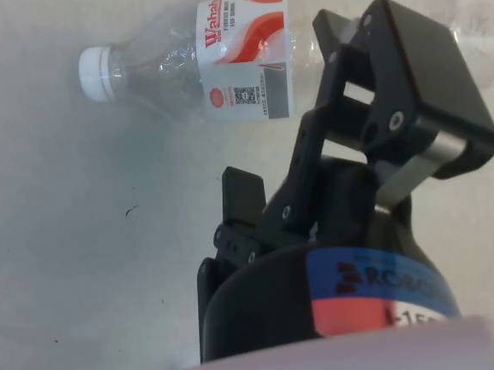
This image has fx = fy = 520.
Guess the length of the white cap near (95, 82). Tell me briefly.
Roughly 31 millimeters.

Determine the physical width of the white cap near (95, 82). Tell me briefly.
My estimate is 17 millimeters.

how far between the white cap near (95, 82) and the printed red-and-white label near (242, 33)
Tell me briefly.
approx 91 millimeters

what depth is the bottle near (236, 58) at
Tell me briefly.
Roughly 268 millimeters.

